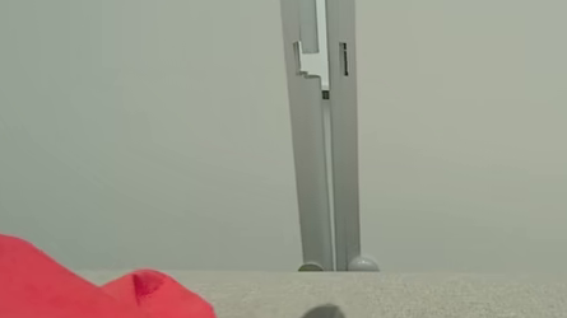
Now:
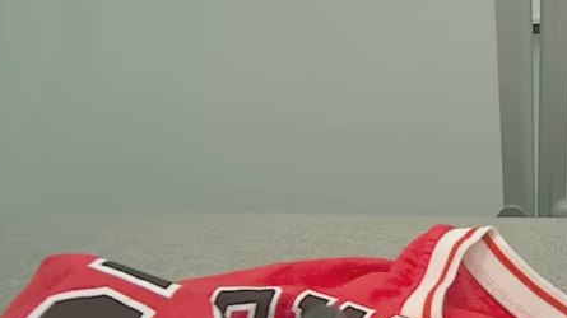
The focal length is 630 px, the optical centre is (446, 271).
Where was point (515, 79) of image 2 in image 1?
[308, 150]
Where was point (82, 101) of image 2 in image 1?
out of view
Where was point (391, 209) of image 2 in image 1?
[194, 267]
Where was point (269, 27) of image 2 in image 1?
[67, 92]
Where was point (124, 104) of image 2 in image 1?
out of view
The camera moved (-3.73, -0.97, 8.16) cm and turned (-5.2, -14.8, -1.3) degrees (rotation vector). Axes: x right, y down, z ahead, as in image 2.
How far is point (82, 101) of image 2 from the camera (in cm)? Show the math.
Same point in image 1: out of view, so can't triangulate
Estimated depth ≈ 77.8 cm
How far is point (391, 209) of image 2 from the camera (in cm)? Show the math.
Same point in image 1: (194, 267)
Lens distortion: small
With the camera's turn undone = (194, 267) rotated by (5.2, 14.8, 1.3) degrees = (369, 208)
Parallax in x = 369 − 391 = -22 px
Pixels from centre = 369 − 446 = -77 px
Depth = (focal length × move right − pixels from centre × move ahead) / parallax = (630 × (-3.73) − (-77) × 8.16) / (-22) = (-2349.9 − (-628.32)) / (-22) = -1721.58 / (-22) = 78.3 cm
